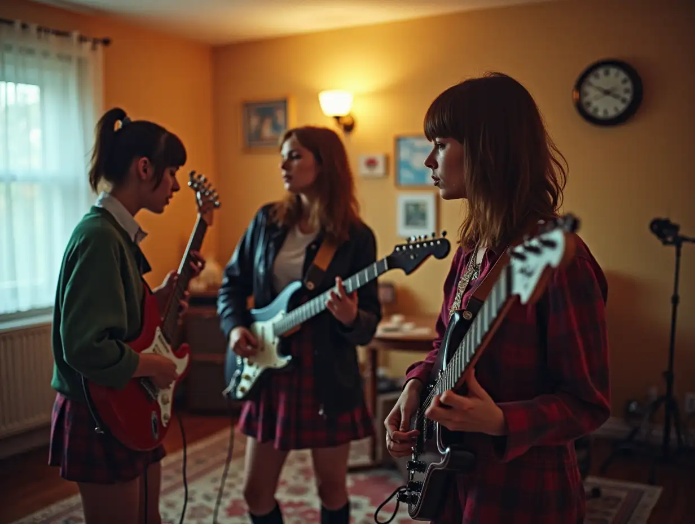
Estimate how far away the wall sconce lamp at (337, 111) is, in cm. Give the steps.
Edge pixels: (346, 91), (346, 134)
Real span ~ 27.3 cm
Span in pixels = 134 - 91 = 43 px
Focal length ~ 650 px
Distance = focal length * real span / span in pixels = 650 * 27.3 / 43 = 412.7 cm
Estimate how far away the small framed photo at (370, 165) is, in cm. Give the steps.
Edge pixels: (357, 165), (387, 165)
Real span ~ 19.2 cm
Span in pixels = 387 - 357 = 30 px
Distance = focal length * real span / span in pixels = 650 * 19.2 / 30 = 416.0 cm
